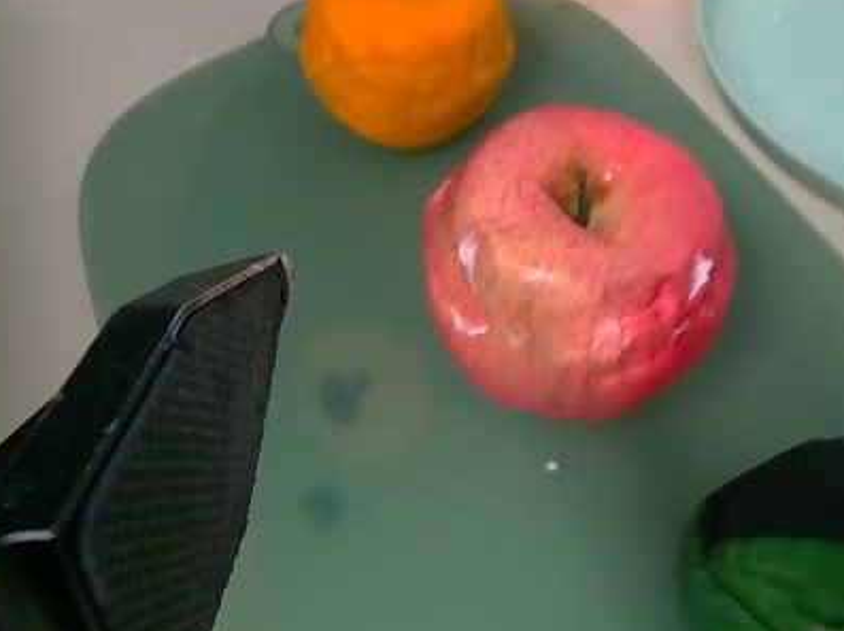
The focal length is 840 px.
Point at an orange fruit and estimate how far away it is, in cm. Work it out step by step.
Pixel: (407, 39)
Endpoints: (302, 42), (513, 42)
Apparent size = 513 - 302 = 211 px
Actual size ≈ 6.9 cm
Distance from the camera = focal length * actual size / apparent size = 840 * 6.9 / 211 = 27.5 cm
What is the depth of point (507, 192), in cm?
19.9
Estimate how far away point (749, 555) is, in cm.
16.4
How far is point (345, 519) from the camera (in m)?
0.220
